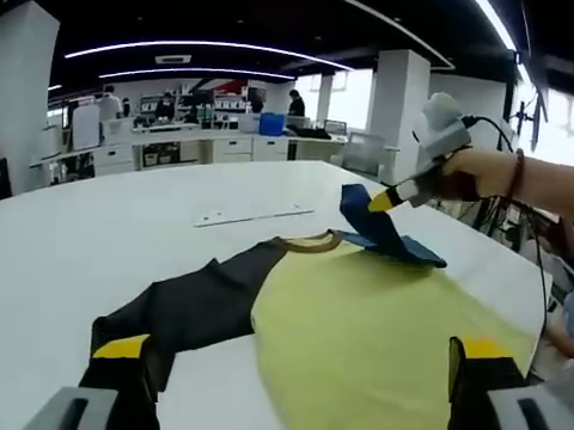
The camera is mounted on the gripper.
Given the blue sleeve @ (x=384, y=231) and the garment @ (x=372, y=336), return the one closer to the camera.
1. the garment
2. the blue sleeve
1.
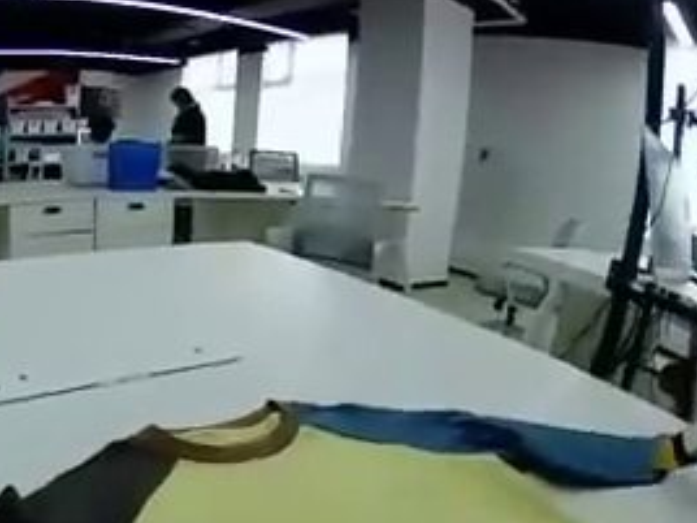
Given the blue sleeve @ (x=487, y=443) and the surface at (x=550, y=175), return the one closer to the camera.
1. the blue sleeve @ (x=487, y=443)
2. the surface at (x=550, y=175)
1.
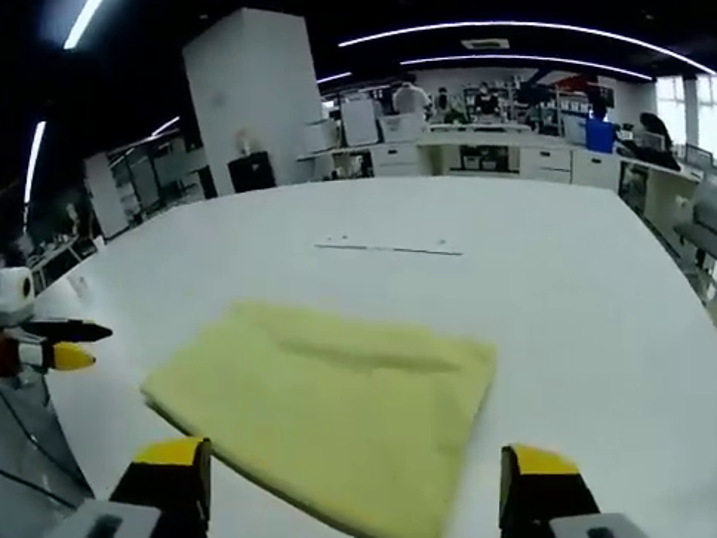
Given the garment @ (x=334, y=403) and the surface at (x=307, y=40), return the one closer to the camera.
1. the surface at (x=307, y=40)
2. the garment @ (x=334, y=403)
2.
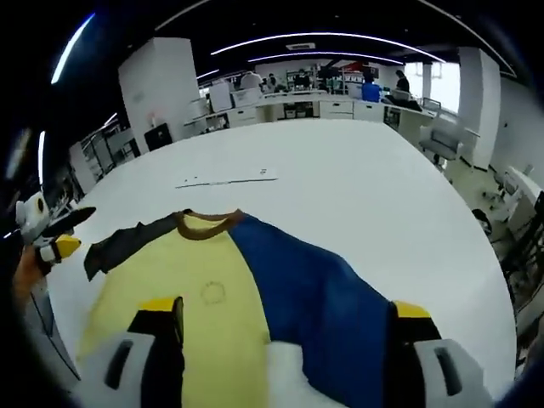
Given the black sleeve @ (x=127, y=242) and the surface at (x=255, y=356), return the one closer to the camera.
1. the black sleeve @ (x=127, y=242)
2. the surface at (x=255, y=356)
2.
